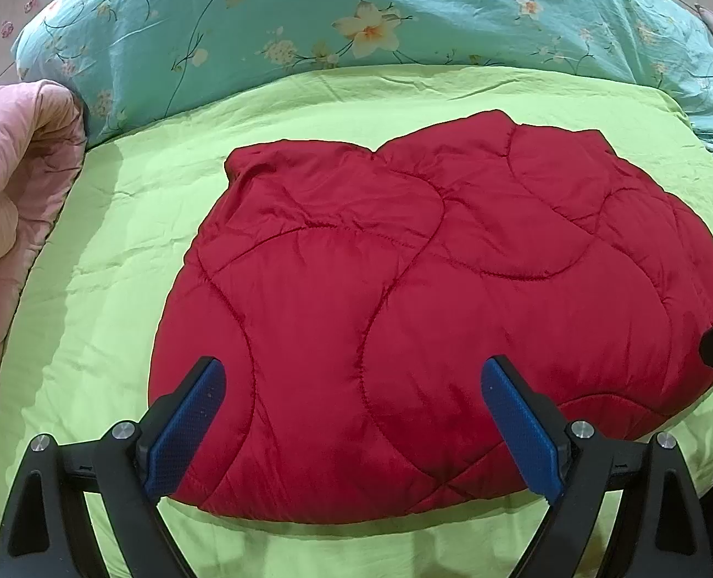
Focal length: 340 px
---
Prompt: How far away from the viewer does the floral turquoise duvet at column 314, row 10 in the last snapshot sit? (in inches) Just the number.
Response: 14.7

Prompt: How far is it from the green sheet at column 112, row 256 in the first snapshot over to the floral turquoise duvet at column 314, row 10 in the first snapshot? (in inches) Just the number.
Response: 17.5

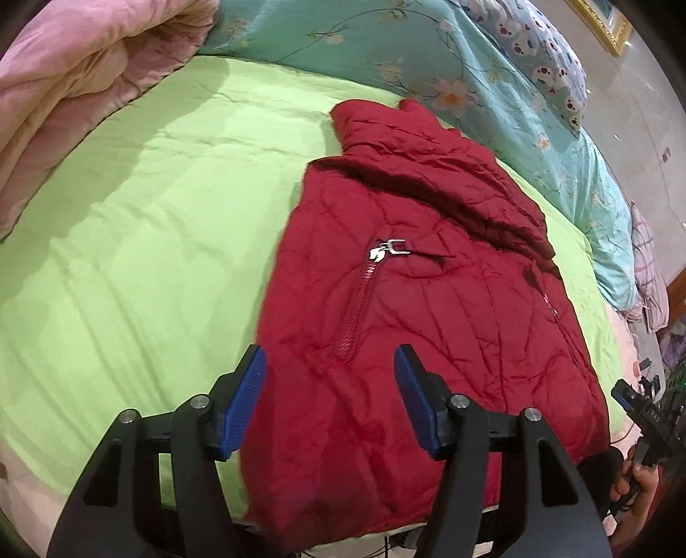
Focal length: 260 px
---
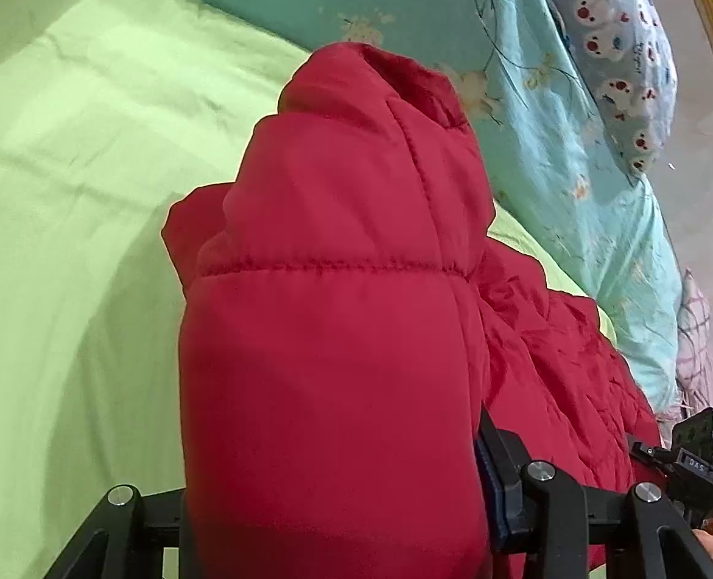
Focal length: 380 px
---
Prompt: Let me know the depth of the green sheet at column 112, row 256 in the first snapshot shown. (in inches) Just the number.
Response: 13.0

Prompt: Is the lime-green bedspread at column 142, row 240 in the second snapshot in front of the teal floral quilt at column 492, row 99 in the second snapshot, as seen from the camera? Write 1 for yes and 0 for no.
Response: 1

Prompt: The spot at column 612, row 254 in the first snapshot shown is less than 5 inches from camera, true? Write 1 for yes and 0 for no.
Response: 0

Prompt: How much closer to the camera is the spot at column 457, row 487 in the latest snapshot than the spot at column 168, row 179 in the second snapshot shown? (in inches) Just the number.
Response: 6.0

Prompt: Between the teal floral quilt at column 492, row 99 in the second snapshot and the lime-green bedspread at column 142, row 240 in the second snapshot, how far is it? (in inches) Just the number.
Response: 26.0

